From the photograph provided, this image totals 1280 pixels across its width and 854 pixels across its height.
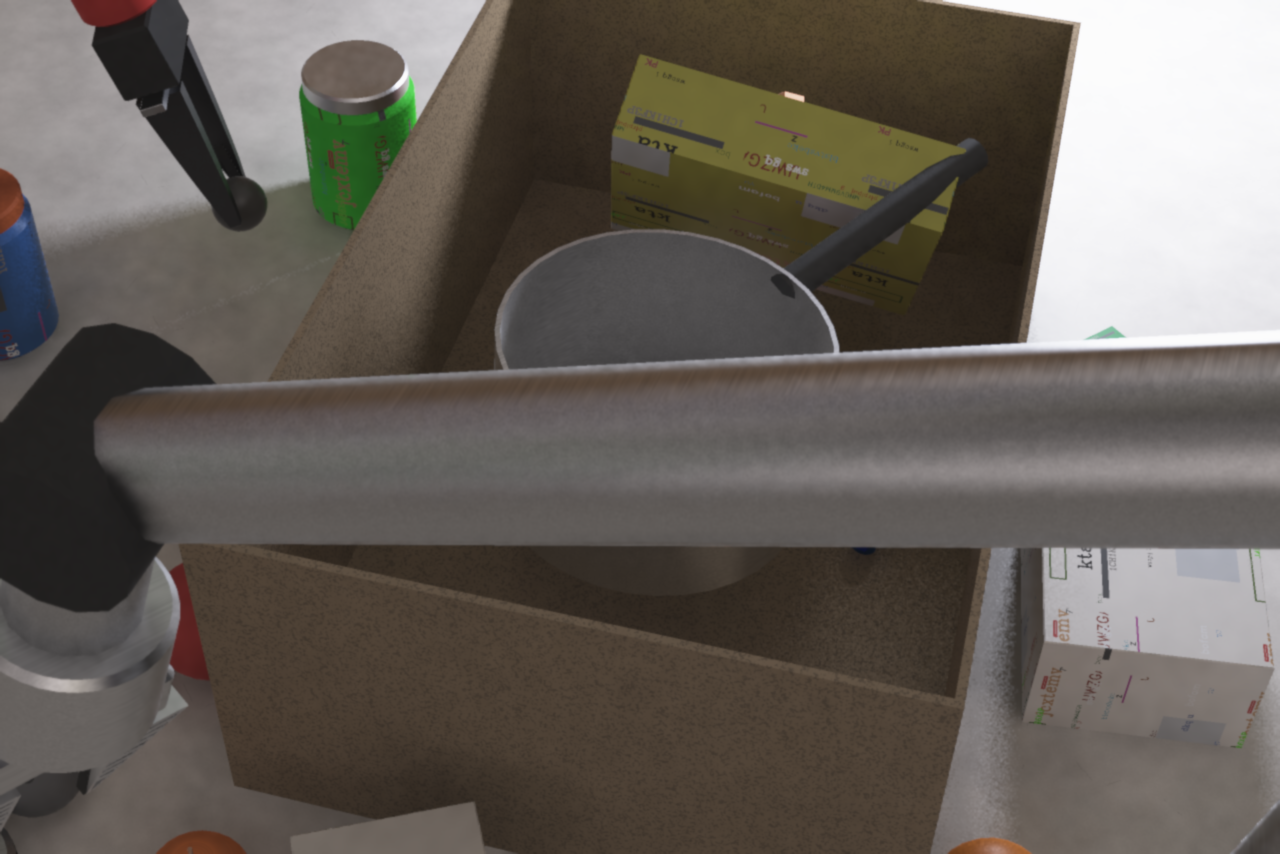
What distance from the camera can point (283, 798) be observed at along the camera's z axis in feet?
3.67

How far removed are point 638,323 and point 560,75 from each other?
310 millimetres

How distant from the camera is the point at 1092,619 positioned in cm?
112.3

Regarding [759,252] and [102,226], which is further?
[102,226]

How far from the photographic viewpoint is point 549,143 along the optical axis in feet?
4.92

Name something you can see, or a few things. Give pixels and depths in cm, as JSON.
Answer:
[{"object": "jar", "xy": [353, 123], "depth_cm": 140.4}, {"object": "ball", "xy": [246, 203], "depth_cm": 135.7}]

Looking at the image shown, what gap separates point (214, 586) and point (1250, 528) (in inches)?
26.59

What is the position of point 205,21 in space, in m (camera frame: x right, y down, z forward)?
(-0.382, -0.356, 1.680)

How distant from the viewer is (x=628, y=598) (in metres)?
1.23

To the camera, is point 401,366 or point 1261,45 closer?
point 401,366

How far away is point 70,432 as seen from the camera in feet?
1.90

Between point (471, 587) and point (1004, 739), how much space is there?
348 mm

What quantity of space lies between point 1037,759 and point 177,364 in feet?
2.29

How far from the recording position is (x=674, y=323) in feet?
4.01

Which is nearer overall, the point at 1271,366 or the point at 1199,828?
the point at 1271,366

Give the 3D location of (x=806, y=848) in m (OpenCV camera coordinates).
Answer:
(0.089, 0.224, 1.017)

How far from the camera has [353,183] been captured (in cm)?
144.3

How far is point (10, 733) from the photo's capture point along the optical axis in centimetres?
65.6
